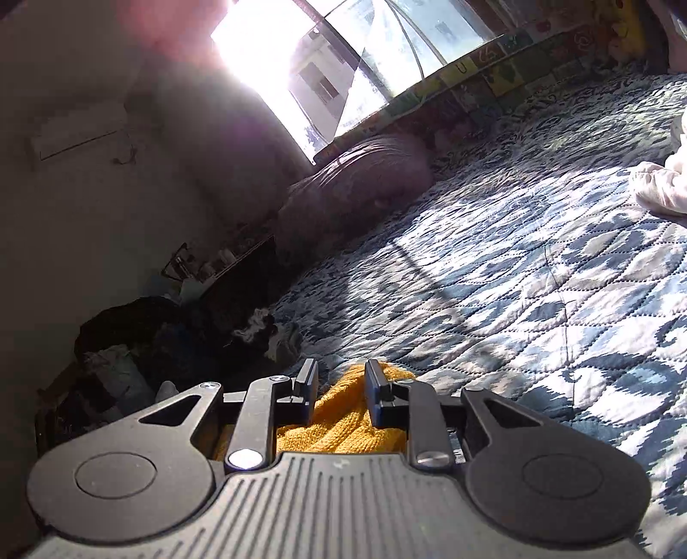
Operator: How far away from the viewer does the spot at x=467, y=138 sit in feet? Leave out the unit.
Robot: 4.4
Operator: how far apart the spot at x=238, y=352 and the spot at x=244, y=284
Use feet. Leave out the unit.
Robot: 3.5
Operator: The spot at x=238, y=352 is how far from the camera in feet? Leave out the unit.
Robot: 1.7
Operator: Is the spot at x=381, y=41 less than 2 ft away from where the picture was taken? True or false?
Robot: false
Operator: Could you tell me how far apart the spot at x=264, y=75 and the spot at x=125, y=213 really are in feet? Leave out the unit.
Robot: 4.1
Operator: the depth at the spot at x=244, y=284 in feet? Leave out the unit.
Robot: 5.0
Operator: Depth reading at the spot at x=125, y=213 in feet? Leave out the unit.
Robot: 5.6
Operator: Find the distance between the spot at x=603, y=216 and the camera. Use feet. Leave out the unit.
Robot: 0.9
